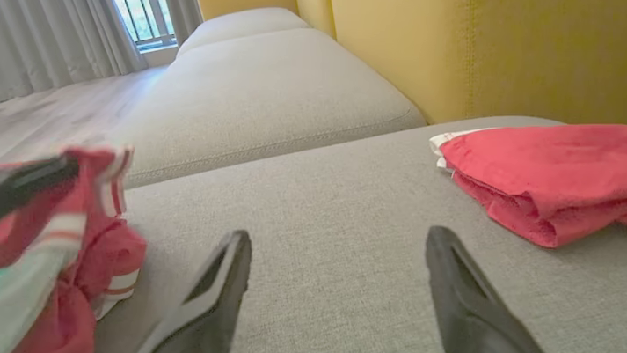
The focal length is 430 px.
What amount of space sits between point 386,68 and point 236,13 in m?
1.825

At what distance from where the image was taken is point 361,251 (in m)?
0.294

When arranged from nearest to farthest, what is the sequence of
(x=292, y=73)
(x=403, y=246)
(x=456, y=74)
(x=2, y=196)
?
(x=2, y=196)
(x=403, y=246)
(x=456, y=74)
(x=292, y=73)

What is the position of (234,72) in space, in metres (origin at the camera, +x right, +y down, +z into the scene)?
(-0.179, -0.235, 1.012)

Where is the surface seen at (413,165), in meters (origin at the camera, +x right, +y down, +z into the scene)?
(0.094, -0.011, 0.406)

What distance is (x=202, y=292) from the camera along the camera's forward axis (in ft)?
0.283

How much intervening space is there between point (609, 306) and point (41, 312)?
0.296 m

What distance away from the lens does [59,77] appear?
3.603 meters

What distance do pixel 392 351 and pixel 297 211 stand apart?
0.158m

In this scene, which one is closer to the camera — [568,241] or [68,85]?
[568,241]

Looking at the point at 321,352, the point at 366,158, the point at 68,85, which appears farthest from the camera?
the point at 68,85

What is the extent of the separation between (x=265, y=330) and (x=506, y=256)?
158 millimetres

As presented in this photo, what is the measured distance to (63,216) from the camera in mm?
210

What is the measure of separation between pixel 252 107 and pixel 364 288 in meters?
0.524

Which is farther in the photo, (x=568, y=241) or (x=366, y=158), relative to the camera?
(x=366, y=158)

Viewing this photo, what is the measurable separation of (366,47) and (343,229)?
2.973 ft

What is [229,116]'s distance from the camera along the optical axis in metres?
0.724

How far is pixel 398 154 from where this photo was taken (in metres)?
0.438

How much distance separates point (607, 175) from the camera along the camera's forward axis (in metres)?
0.258

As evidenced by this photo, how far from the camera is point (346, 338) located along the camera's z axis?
230 millimetres

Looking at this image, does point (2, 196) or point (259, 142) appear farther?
point (259, 142)

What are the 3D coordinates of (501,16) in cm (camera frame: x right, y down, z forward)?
(25.0, -21.3, 57.8)

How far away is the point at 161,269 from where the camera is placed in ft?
1.008
